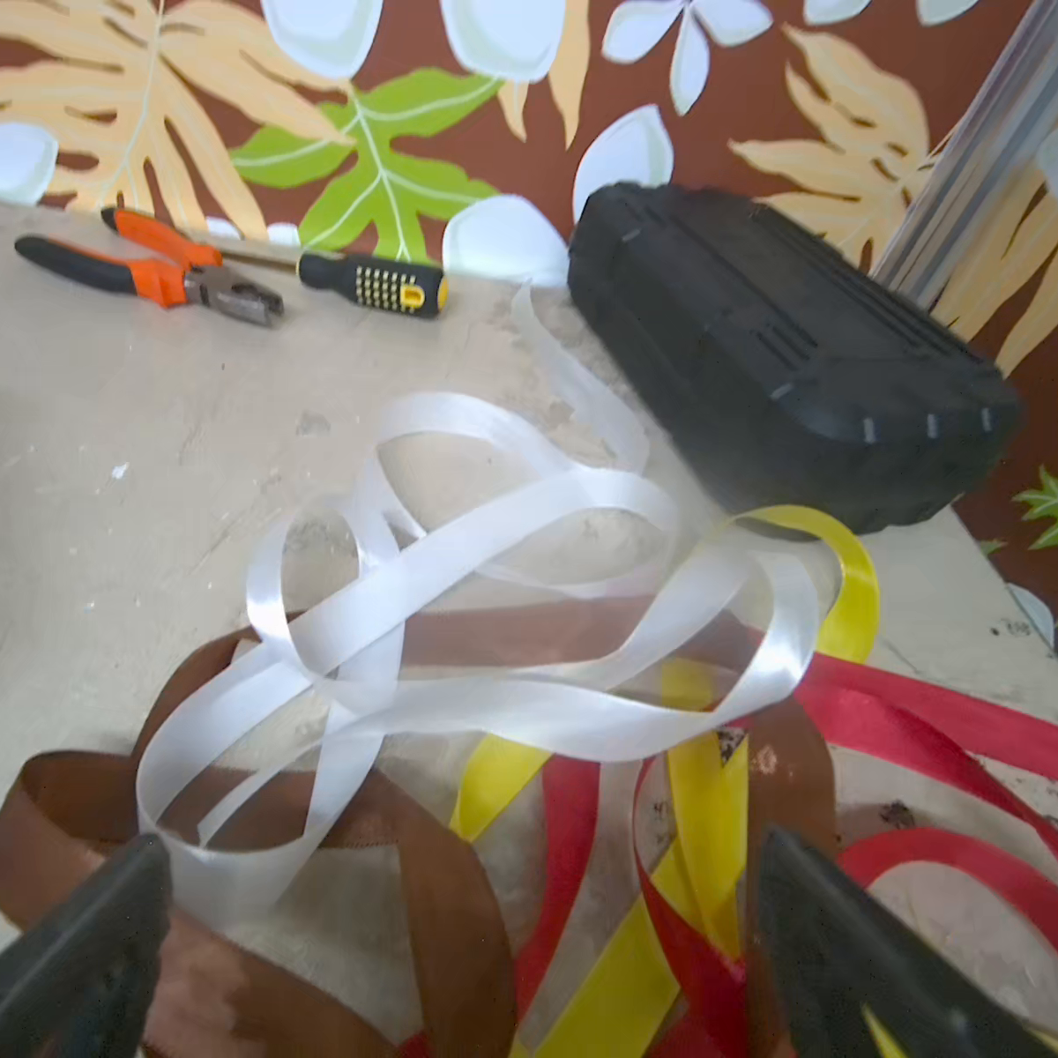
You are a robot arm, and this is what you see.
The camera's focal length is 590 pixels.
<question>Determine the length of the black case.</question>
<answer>I'd say 24.5 centimeters.</answer>
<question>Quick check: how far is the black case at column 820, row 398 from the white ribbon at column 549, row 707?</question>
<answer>Best guess: 16.4 centimeters.</answer>
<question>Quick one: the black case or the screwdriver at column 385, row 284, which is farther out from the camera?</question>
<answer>The farther one is the screwdriver.</answer>
